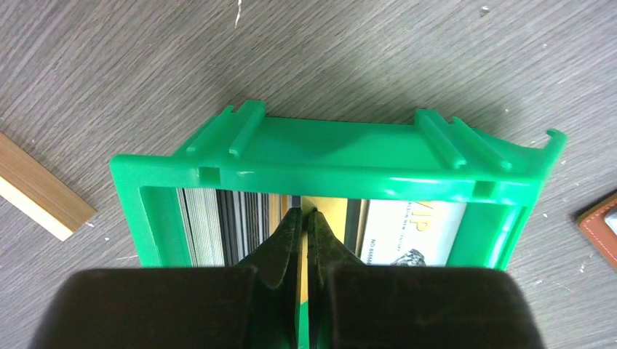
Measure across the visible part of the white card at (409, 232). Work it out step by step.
Physical size ≈ 5.1 cm
Edges: (364, 232), (456, 234)
Size in pixels = √((456 - 364)² + (234 - 232)²) = 92 px
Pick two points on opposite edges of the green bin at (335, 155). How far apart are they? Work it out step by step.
Physical size ≈ 14.3 cm
Edges: (114, 183), (542, 187)
Size in pixels = √((542 - 114)² + (187 - 183)²) = 428 px
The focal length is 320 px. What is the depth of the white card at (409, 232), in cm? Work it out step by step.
Distance = focal length · physical size / size in pixels = 320 · 5.1 / 92 = 17.7 cm
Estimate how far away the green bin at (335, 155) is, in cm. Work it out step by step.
Distance = focal length · physical size / size in pixels = 320 · 14.3 / 428 = 10.7 cm
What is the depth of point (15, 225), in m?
0.226
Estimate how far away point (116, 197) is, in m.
0.207
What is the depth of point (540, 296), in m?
0.225
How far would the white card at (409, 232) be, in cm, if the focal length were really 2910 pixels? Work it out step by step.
Distance = focal length · physical size / size in pixels = 2910 · 5.1 / 92 = 161.3 cm
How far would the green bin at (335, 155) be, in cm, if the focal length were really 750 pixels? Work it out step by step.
Distance = focal length · physical size / size in pixels = 750 · 14.3 / 428 = 25.1 cm
